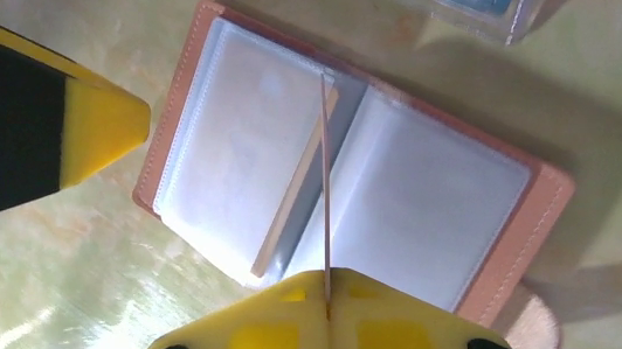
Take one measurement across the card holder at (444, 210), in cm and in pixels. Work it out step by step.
Actual size ≈ 15.7 cm
Edge pixels: (165, 108), (514, 283)
Size in pixels = √((514 − 165)² + (283 − 108)²) = 390 px
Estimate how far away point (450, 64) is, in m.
0.159
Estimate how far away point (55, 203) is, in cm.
25.6
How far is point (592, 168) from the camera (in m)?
0.144
